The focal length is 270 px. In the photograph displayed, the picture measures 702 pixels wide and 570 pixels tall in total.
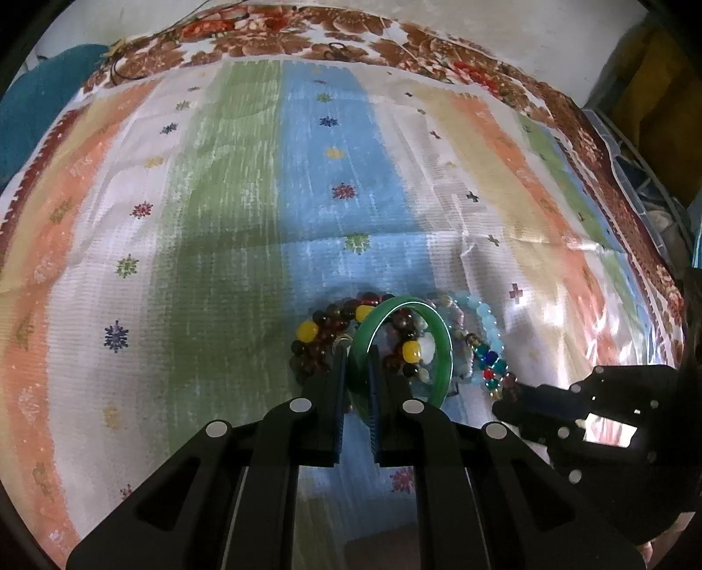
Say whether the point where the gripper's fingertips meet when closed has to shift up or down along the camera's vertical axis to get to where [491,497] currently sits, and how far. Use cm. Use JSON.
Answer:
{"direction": "down", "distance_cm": 1.7}

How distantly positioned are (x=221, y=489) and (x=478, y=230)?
0.886ft

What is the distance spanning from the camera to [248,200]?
20.2 centimetres

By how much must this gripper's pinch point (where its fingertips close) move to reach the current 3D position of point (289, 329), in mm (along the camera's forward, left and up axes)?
(40, 43, 9)

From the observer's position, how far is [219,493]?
4.5 cm

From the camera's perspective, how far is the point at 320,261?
193mm

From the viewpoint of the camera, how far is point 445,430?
0.065m

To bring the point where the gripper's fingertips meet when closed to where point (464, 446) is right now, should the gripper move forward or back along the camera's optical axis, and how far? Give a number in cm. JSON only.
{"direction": "back", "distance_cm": 6.6}

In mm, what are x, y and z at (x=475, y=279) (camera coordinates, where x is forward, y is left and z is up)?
(216, -102, 8)

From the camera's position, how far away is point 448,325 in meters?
0.190

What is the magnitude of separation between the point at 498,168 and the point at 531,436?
34.4 cm

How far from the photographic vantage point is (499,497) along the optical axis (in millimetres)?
42

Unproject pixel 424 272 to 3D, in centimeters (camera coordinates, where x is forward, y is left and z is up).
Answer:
(20.8, -5.5, 1.4)

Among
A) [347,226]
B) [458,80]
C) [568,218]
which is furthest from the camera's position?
[458,80]

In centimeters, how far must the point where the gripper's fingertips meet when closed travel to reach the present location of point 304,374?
4.5

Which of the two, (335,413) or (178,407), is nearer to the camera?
(335,413)

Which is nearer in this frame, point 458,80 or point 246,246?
point 246,246

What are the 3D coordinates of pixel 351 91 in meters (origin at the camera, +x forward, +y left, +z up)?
(0.311, 0.007, 0.284)

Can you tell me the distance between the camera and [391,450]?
0.207 ft

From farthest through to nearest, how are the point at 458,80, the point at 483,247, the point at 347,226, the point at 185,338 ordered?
1. the point at 458,80
2. the point at 483,247
3. the point at 347,226
4. the point at 185,338

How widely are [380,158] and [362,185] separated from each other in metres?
0.050

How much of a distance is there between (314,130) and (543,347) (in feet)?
1.055

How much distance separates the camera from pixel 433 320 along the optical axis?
5.52 inches

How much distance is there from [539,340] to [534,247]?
0.113 metres

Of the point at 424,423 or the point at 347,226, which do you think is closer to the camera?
the point at 424,423

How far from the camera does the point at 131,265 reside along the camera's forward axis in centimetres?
15.5

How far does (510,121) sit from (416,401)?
0.625 meters
